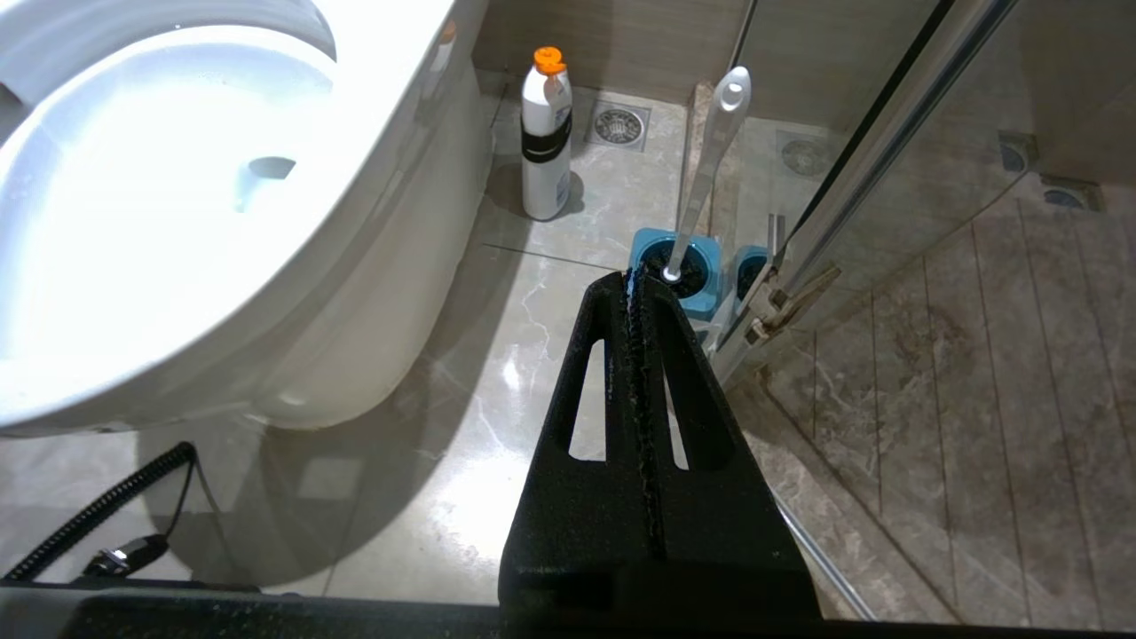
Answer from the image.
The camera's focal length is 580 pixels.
Query: how far away is the cleaner at (x=546, y=94) from the camera in this shot
(Unit: centimetres) Just the number.
Result: 65.3
Query: Any idea how wide the cleaner at (x=546, y=94) is? (Unit: centimetres) Just the number.
Result: 6.0
Query: What is the depth value of the toilet bowl at (x=246, y=149)? (Unit: centimetres) Just the number.
Result: 59.9
Query: The cleaner at (x=546, y=94) is how far from the toilet bowl at (x=246, y=149)? (Unit: centimetres) Just the number.
Result: 32.6
